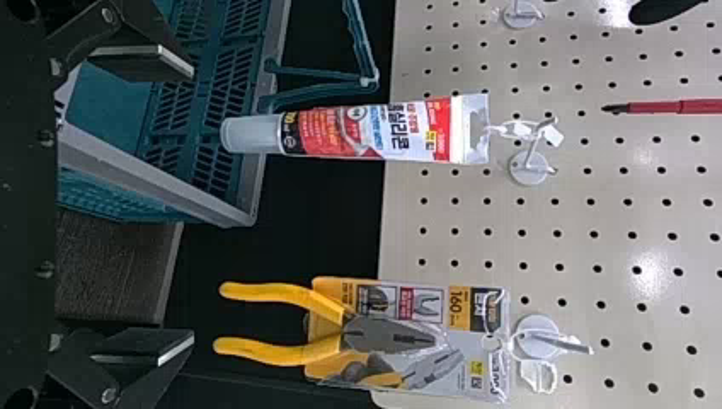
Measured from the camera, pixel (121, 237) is 38.4 centimetres away.
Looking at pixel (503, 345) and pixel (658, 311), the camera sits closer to pixel (503, 345).
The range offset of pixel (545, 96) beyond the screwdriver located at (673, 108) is 11.0 centimetres.
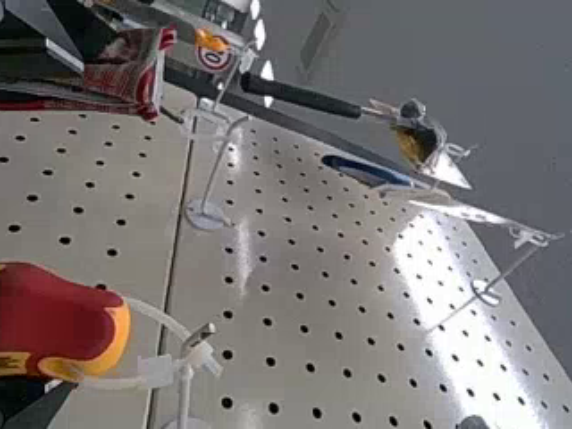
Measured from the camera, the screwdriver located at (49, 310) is 10.9 centimetres away.
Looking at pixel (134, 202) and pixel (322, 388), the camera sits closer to pixel (322, 388).
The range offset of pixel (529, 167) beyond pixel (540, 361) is 53.2 centimetres.
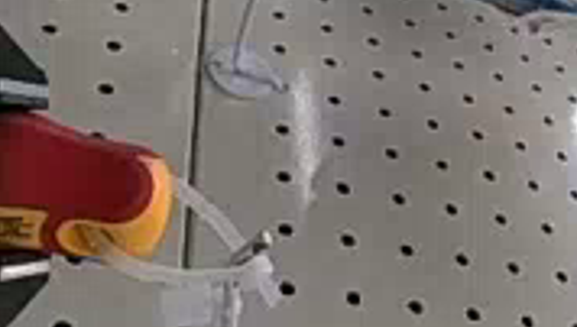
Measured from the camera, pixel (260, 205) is 30.8 centimetres away.
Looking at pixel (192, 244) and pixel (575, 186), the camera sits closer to pixel (192, 244).
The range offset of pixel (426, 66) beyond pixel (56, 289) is 17.1 centimetres.
